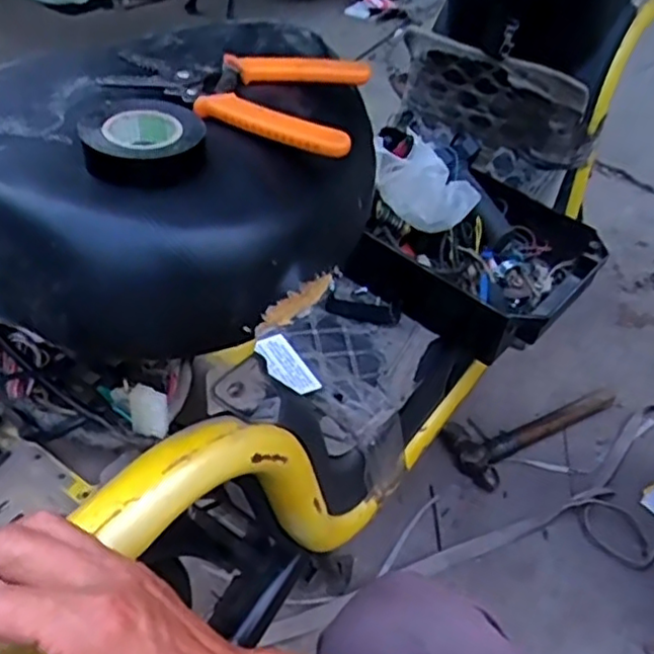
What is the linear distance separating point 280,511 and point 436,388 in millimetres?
294

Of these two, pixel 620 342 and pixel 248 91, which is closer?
pixel 248 91

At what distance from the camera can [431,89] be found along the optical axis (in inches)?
34.66

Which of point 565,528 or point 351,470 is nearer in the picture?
point 351,470

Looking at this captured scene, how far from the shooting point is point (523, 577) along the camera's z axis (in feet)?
3.05

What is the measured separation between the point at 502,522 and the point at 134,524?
0.73 metres

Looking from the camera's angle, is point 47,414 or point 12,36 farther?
point 12,36

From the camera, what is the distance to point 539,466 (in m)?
1.04

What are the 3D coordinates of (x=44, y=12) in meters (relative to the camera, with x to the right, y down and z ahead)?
(-0.661, -0.735, 1.559)

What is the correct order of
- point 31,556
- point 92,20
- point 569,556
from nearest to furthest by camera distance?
point 31,556 → point 569,556 → point 92,20

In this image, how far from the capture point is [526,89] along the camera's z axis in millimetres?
809

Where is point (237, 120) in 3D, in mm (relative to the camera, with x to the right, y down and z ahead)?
(-49, -112, 363)

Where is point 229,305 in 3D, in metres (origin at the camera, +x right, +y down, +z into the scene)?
(-0.048, -0.011, 0.330)

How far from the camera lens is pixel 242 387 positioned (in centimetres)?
47.1

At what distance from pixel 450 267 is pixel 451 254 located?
0.81 inches

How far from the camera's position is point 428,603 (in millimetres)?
420

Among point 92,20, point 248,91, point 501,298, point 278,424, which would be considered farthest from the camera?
point 92,20

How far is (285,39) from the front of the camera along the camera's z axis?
44.7 cm

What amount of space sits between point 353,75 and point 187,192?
13.8 cm

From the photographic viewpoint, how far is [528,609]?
88.3 centimetres

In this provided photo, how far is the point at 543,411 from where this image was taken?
3.683 feet

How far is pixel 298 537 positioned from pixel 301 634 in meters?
0.35

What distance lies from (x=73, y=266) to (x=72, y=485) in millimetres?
188
